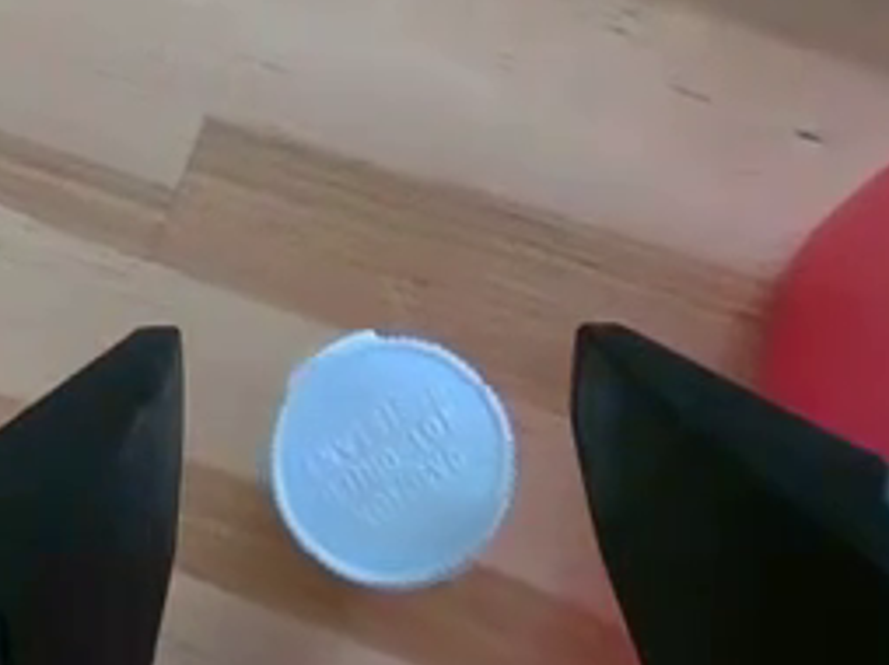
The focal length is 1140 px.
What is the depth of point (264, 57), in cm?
19.3
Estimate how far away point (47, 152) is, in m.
0.191
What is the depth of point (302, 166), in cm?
19.0
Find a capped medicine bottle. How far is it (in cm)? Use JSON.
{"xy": [386, 460], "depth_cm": 11.9}
